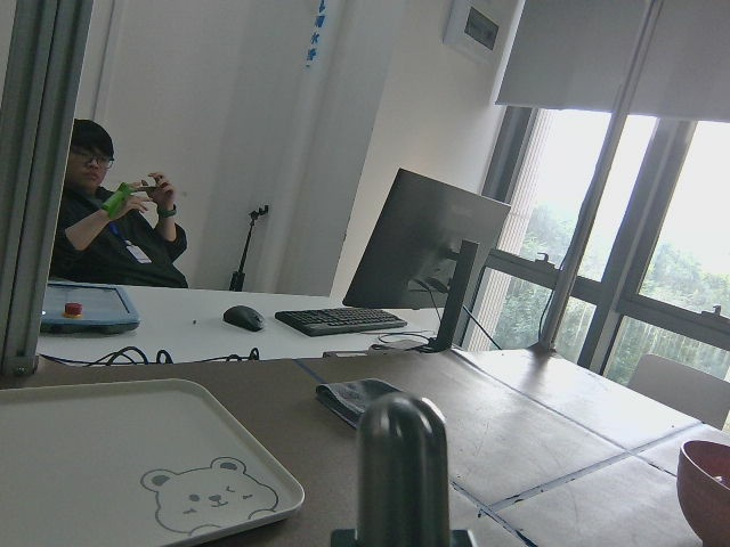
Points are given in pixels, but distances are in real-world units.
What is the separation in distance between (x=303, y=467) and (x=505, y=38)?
291.1cm

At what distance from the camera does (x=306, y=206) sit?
278.7 cm

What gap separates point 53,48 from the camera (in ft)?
1.704

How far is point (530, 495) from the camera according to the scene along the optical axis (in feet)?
2.072

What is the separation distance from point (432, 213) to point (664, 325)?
192.4 cm

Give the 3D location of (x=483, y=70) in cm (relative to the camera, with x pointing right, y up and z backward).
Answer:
(63.7, 112.2, -287.9)

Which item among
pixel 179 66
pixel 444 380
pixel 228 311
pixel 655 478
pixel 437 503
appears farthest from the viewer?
pixel 179 66

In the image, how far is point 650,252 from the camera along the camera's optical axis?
2.637 metres

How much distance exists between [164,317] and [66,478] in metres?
0.798

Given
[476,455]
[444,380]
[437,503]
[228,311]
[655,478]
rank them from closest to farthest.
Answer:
[437,503] → [476,455] → [655,478] → [444,380] → [228,311]

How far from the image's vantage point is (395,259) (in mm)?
1206

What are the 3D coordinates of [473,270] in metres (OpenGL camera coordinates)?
(0.275, 0.015, -1.346)

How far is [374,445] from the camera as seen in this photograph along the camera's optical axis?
122 millimetres

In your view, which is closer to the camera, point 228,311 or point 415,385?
point 415,385

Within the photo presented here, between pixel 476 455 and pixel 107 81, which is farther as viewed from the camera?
pixel 107 81

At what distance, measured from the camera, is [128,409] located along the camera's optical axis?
58.4cm

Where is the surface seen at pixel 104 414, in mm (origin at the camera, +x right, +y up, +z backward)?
(-277, -146, -562)

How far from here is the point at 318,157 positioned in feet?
8.948

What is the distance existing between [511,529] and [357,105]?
2.294 m

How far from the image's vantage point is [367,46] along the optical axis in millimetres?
2521

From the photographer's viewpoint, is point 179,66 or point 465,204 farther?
point 179,66

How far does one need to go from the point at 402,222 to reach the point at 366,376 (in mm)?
410

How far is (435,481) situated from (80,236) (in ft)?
5.999
